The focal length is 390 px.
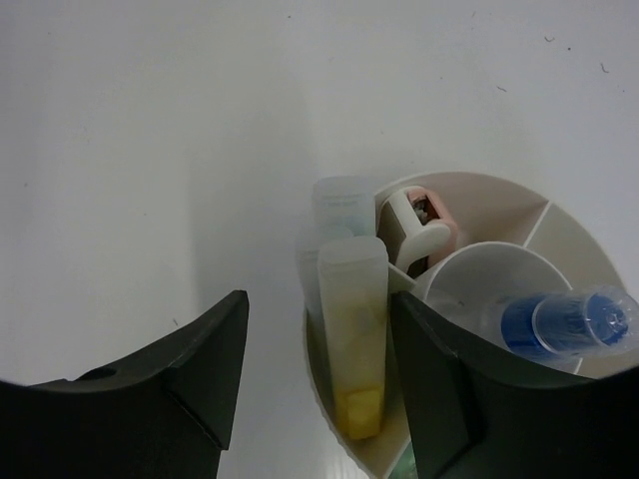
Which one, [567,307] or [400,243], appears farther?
[400,243]

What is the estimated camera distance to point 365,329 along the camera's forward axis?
0.143 meters

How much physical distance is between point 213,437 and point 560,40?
1.335 feet

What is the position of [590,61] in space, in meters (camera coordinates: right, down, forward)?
(0.229, -0.159, 0.337)

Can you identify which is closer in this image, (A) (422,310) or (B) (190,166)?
(A) (422,310)

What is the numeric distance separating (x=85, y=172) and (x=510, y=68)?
1.128ft

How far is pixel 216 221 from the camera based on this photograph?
27.1 centimetres

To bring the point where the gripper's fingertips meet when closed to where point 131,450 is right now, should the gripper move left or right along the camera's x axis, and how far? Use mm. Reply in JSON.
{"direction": "left", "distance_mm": 28}

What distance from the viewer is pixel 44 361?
0.775 feet

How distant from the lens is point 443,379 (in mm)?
88

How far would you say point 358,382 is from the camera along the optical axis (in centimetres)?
15.4

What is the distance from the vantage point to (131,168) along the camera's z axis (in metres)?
0.278

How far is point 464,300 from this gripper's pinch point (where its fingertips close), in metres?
0.058

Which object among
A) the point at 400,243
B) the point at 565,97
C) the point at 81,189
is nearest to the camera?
the point at 400,243

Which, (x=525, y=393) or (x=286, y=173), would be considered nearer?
(x=525, y=393)

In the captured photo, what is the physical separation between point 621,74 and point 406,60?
0.188m

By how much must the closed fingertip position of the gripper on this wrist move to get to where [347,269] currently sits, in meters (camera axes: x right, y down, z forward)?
(0.010, -0.013, -0.020)

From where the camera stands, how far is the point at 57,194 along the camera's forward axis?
26.8 centimetres

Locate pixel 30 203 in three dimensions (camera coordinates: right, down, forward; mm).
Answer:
(-202, -28, 264)

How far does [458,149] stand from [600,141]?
12.1cm

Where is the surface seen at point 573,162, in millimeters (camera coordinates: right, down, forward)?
(194, -65, 306)

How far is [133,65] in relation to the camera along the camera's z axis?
0.303m

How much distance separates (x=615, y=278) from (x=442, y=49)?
0.777ft

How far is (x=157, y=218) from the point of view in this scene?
0.880 feet

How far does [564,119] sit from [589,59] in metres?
0.070

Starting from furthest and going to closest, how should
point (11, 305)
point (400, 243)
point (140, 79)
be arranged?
point (140, 79)
point (11, 305)
point (400, 243)

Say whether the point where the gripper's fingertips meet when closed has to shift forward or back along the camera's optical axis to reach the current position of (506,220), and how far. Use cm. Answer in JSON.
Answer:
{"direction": "forward", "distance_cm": 5.4}
